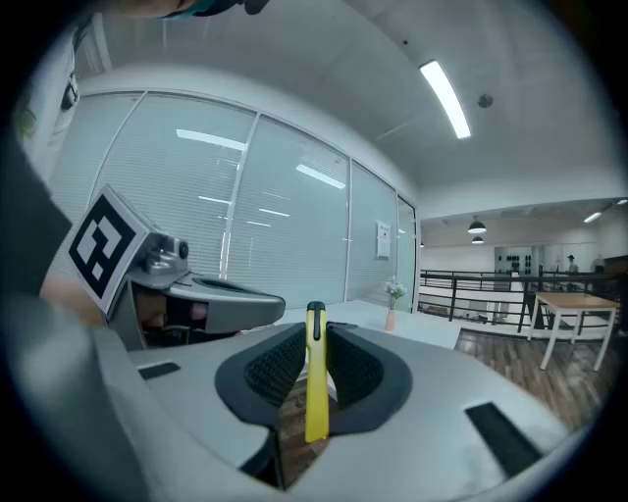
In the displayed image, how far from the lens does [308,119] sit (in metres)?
1.352

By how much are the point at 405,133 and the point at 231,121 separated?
2.861 meters

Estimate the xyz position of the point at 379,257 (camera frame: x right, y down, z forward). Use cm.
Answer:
(86.3, 12.9, 184.7)

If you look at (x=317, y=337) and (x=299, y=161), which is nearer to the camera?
(x=317, y=337)

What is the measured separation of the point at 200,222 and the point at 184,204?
167mm

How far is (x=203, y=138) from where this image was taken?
81.2 centimetres

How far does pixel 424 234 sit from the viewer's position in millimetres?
3979

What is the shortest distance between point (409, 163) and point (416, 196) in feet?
2.628

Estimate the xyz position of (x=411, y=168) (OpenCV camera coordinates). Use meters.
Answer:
(2.238, -1.817, 2.777)

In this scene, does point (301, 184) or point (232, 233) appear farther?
point (301, 184)

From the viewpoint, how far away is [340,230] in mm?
1469

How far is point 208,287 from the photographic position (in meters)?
0.108

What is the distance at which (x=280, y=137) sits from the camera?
1152mm

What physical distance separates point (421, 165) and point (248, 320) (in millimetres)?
4164

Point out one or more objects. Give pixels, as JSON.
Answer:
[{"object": "yellow utility knife", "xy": [315, 381]}]

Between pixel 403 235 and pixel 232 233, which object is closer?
pixel 232 233

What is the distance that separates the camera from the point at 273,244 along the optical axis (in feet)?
3.627

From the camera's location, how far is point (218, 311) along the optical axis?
0.095m
